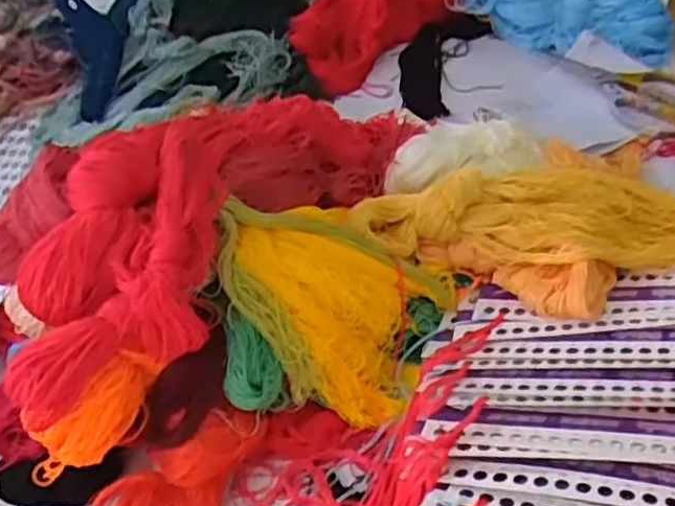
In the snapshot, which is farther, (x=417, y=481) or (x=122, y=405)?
(x=122, y=405)

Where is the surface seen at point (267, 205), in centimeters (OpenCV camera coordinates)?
(-5.8, -4.0, 63.5)

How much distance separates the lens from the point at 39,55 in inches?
41.48

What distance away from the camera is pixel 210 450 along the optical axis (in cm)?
57.3

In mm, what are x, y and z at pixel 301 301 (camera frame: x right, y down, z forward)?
(-28, 40, 605)

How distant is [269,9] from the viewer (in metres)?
1.021

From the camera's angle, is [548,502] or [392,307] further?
[392,307]

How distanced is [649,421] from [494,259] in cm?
20.3

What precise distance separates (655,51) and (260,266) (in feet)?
2.030

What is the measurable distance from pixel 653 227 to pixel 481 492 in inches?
13.10

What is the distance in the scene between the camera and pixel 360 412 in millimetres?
616

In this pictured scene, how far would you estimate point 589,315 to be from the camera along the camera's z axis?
1.929ft

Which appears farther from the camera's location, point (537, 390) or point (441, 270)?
point (441, 270)

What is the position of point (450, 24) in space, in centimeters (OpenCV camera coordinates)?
(15.7, -31.6, 101.6)

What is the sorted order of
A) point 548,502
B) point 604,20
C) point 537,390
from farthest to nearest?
point 604,20 → point 537,390 → point 548,502

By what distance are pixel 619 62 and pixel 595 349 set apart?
490 mm

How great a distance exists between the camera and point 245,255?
1.992 ft

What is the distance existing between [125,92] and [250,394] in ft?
1.710

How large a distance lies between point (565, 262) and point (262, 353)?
0.877 ft

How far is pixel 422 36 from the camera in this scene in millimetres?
1024

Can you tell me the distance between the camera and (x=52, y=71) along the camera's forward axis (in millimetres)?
1040

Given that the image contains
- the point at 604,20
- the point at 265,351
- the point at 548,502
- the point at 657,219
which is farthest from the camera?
the point at 604,20

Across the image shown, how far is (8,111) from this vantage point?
3.376ft
